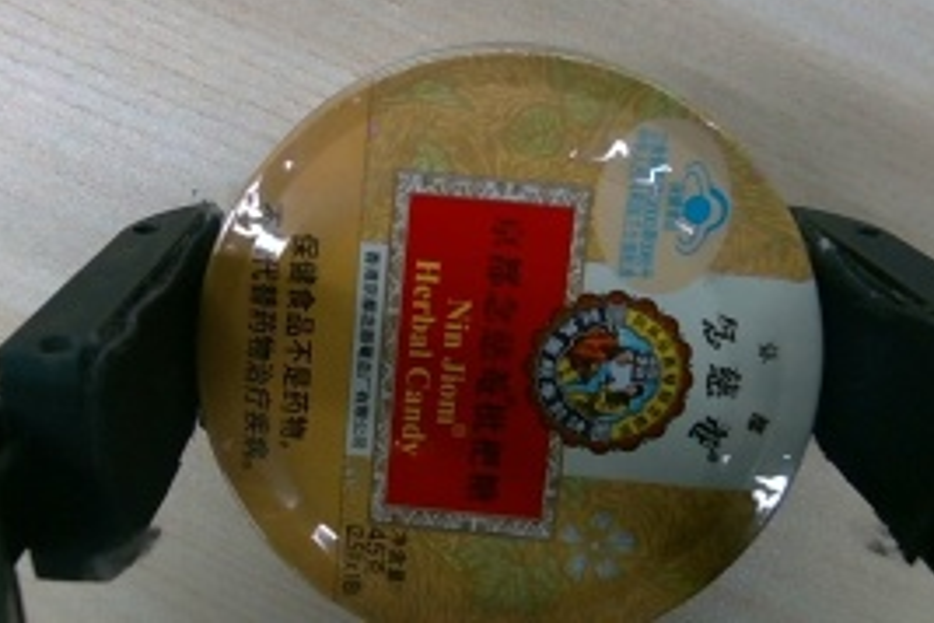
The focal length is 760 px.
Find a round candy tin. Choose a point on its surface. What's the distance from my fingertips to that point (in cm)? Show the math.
Where the fingertips would meet: pixel (489, 247), depth: about 11.2 cm
Round candy tin: pixel (508, 358), depth: about 8.1 cm
Forward = object depth - fingertip depth = 8.1 - 11.2 = -3.1 cm
Right of the fingertips: about 0.0 cm
Down from the fingertips: about 1.0 cm
Straight-line distance = sqrt(forward^2 + right^2 + down^2) = sqrt((-3.1)^2 + 0.0^2 + 1.0^2) = 3.3 cm
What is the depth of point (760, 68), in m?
0.10
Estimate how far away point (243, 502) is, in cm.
7.6
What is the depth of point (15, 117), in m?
0.11
